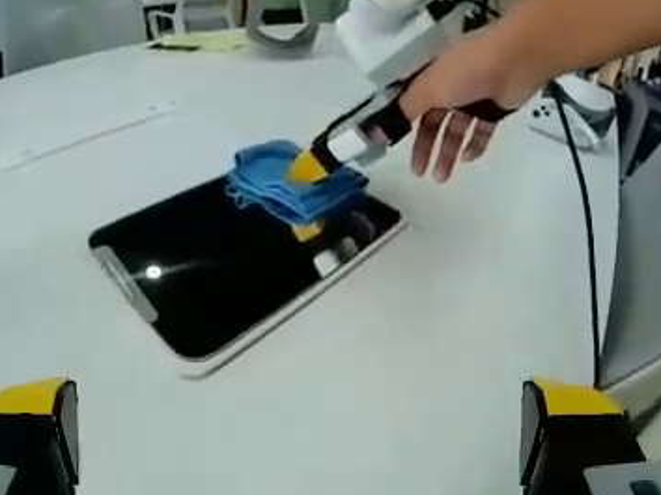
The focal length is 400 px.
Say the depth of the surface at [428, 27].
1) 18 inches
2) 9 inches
2)

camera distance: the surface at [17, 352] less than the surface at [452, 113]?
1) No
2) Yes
2)

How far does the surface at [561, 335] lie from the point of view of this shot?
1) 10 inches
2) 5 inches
1)

